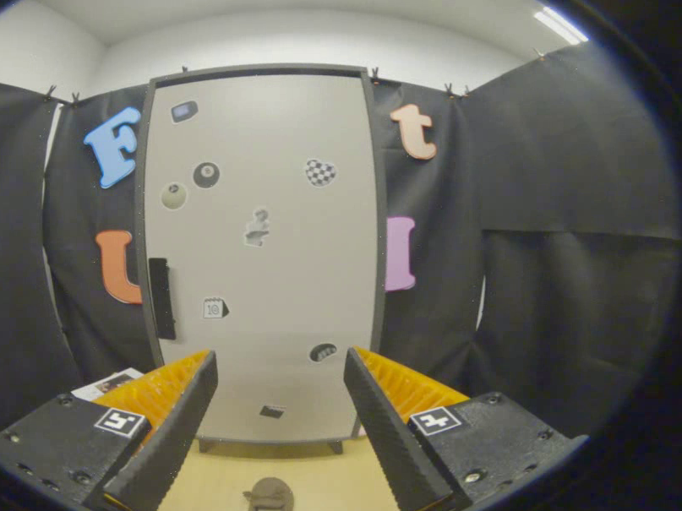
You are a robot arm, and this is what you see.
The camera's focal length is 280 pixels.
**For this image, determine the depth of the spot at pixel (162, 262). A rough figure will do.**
About 35 centimeters

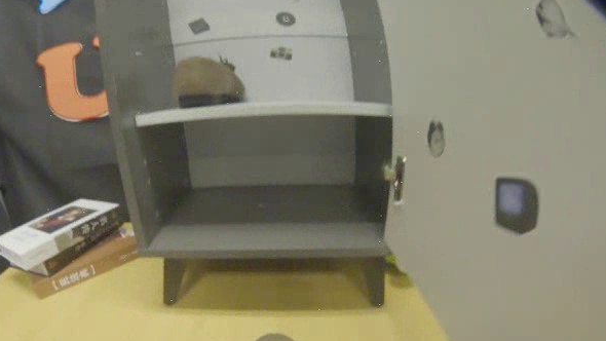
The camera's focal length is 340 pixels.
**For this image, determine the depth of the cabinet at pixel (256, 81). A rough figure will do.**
About 66 centimeters

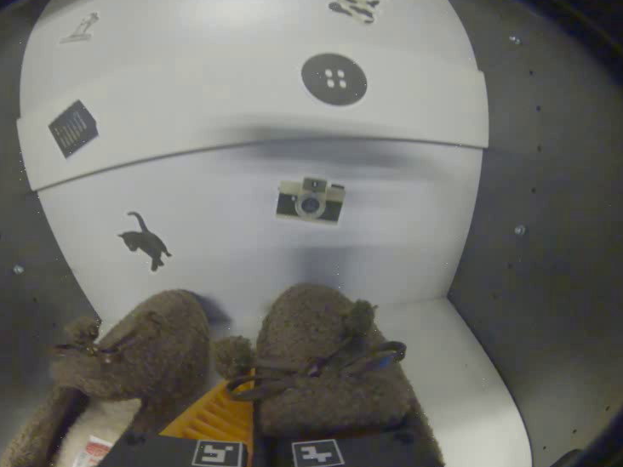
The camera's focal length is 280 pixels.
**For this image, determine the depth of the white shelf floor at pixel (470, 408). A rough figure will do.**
About 14 centimeters

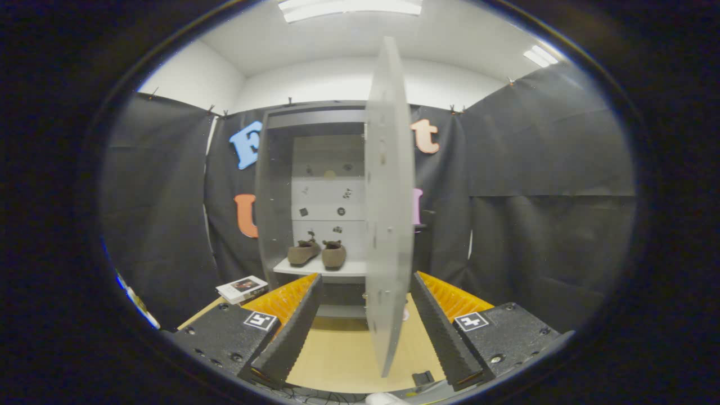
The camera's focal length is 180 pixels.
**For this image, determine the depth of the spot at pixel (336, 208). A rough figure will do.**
About 83 centimeters

